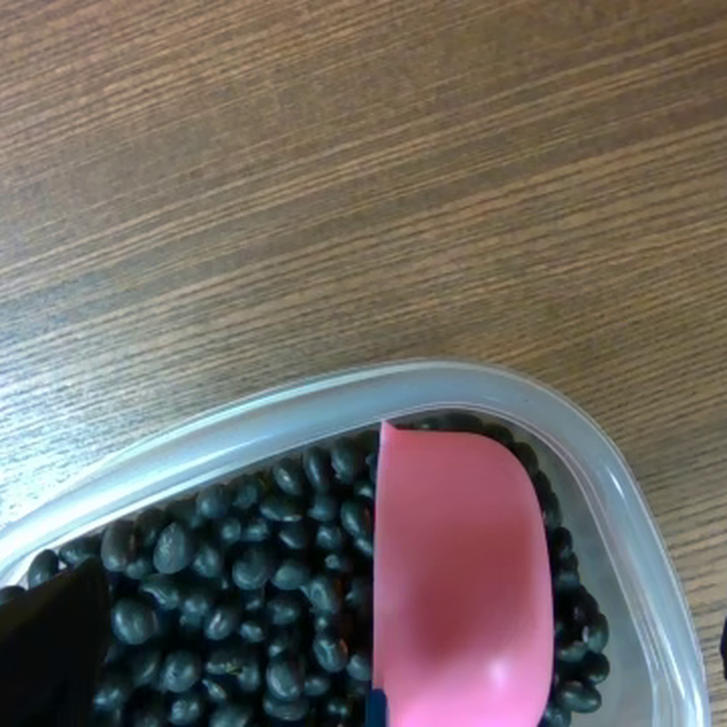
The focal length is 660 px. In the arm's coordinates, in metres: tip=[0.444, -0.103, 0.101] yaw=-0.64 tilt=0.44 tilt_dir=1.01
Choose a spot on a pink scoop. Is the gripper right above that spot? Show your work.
Pink scoop: at (463, 637)
Going straight down, the gripper lands at: (434, 541)
Offset right in the image: about 0.006 m
Offset up in the image: about -0.018 m
Image right, in the arm's axes = (cos(yaw), sin(yaw)) = (cos(-0.64), sin(-0.64)) = (0.802, -0.597)
Image up, in the arm's axes = (-sin(yaw), cos(yaw)) = (0.597, 0.802)
Move = offset right * image right + offset up * image up = 0.006 * (0.802, -0.597) + (-0.018) * (0.597, 0.802) = (-0.006, -0.018) m
New position = tip + move = (0.444, -0.103) + (-0.006, -0.018) = (0.438, -0.121) m
Length of the move = sqrt((-0.006)^2 + (-0.018)^2) = 0.019 m
Lined up (within 0.02 m)? 0.019 < 0.02, so yes
